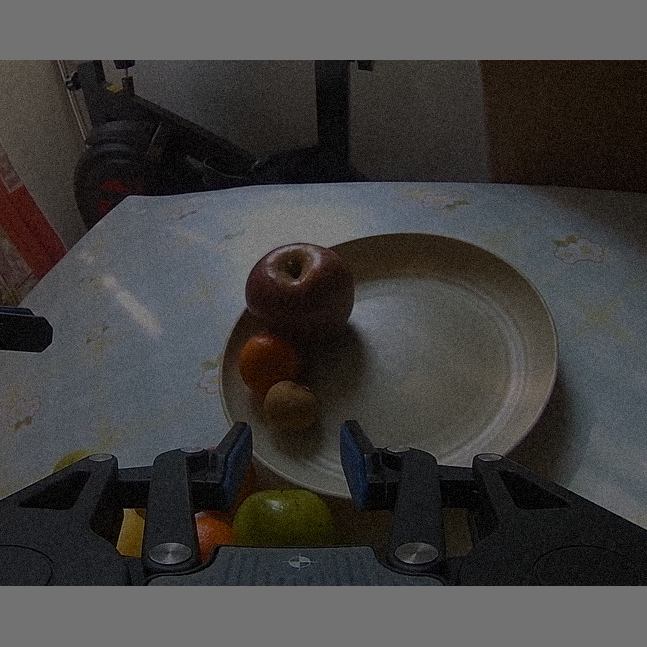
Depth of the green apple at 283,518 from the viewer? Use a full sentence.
In this image, the depth of the green apple at 283,518 is roughly 14.9 centimeters.

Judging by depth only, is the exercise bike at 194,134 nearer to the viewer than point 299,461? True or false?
false

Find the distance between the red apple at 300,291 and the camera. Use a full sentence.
The red apple at 300,291 is at a depth of 23.3 centimeters.

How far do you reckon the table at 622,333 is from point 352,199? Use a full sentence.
The straight-line distance between the table at 622,333 and point 352,199 is 28.1 centimeters.

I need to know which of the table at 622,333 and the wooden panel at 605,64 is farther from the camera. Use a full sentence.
Between the table at 622,333 and the wooden panel at 605,64, the greater distance from the camera belongs to the wooden panel.

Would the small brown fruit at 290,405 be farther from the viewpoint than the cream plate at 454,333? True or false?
false

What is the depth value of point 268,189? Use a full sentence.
From the viewpoint of this photo, point 268,189 is 47.1 centimeters away.

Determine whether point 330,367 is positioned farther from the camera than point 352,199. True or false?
false

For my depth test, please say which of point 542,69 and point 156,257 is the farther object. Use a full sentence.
In terms of distance to the camera, between point 542,69 and point 156,257 the larger belongs to point 156,257.

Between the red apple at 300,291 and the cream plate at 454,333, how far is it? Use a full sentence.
A string stretched from the cream plate at 454,333 to the red apple at 300,291 would measure 9.7 centimeters.

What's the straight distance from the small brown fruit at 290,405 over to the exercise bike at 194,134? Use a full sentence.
A string stretched from the small brown fruit at 290,405 to the exercise bike at 194,134 would measure 79.7 centimeters.

